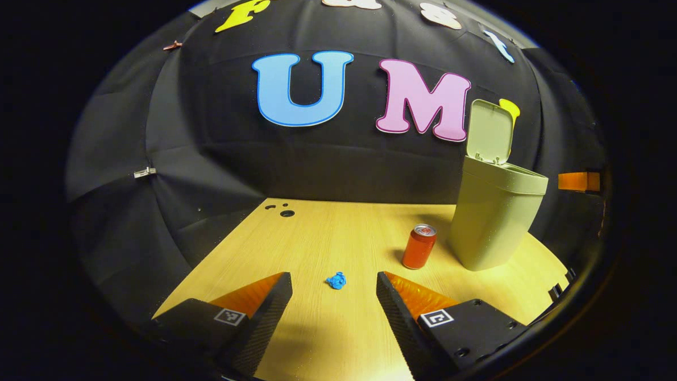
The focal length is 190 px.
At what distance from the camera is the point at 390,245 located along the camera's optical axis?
0.468 metres

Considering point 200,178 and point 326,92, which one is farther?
point 200,178

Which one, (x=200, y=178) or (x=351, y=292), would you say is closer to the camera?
(x=351, y=292)

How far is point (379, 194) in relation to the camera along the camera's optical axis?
27.24 inches

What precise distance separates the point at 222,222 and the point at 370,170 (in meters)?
0.658

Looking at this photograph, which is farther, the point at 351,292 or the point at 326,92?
the point at 326,92

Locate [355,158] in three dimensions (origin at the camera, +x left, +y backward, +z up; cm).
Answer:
(-5.9, -61.5, 12.6)

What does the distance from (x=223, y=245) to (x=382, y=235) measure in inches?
18.35

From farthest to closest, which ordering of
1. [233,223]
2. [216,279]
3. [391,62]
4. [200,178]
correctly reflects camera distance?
[233,223], [200,178], [391,62], [216,279]

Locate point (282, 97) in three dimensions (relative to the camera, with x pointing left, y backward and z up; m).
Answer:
(0.174, -0.492, 0.339)

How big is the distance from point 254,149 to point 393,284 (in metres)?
0.635

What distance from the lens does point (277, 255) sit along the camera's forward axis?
0.411 metres

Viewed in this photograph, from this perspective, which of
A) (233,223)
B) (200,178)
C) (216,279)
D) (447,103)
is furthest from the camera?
(233,223)

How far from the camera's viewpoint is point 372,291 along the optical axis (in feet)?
1.017

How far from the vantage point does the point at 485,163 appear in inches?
11.38

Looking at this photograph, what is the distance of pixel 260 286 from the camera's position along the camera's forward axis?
108 mm

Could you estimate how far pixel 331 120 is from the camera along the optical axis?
546mm

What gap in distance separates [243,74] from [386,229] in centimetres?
76.7

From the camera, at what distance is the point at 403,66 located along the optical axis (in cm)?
43.9

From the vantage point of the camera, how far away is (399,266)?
1.259 feet

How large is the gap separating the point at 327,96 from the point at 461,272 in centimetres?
67.6

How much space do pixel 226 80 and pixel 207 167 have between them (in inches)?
15.41

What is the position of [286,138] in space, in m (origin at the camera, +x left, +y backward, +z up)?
(0.175, -0.574, 0.200)
